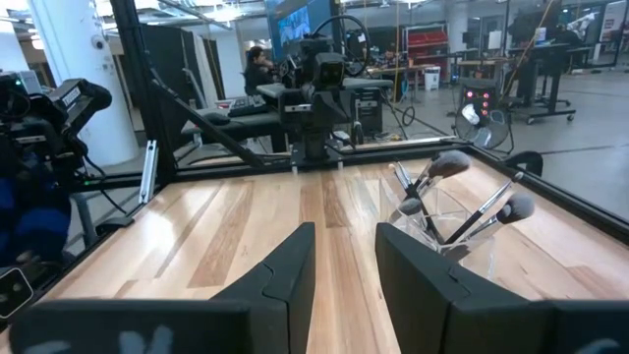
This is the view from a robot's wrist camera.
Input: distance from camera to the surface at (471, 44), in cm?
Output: 418.5 centimeters.
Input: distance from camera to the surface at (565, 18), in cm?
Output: 391.4 centimeters.
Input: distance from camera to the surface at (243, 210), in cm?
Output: 57.2 centimeters.
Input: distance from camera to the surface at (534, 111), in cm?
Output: 408.6 centimeters.
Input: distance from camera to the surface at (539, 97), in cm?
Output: 410.6 centimeters.
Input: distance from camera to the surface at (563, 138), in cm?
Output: 335.3 centimeters.
